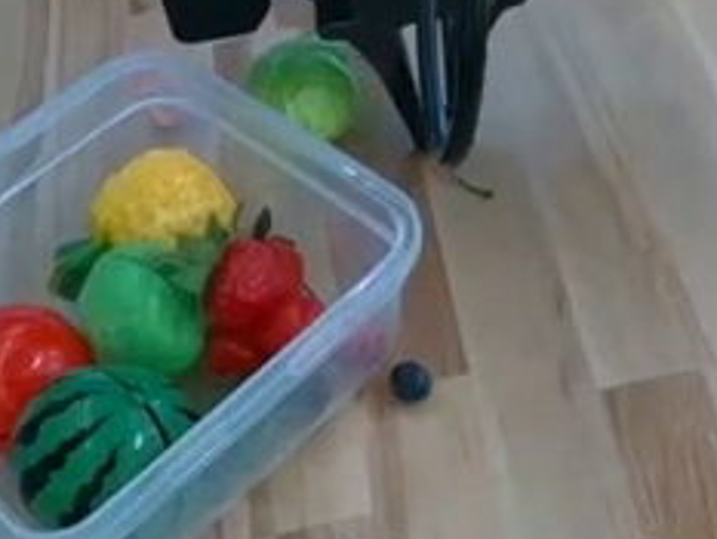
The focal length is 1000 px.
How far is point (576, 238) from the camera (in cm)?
41.5
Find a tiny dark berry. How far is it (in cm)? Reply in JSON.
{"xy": [410, 380], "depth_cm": 37.9}
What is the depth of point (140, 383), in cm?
33.8
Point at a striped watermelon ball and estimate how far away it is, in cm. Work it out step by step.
Position in the image: (106, 435)
Edge pixels: (18, 493), (159, 374)
Size in the image = sqrt((159 - 18)^2 + (493 - 374)^2) = 185 px
Actual size ≈ 6.0 cm
Distance from the camera = focal length * actual size / size in the image = 1000 * 6.0 / 185 = 32.4 cm
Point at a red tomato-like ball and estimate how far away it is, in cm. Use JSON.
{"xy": [10, 364], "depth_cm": 35.0}
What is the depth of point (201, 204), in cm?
39.4
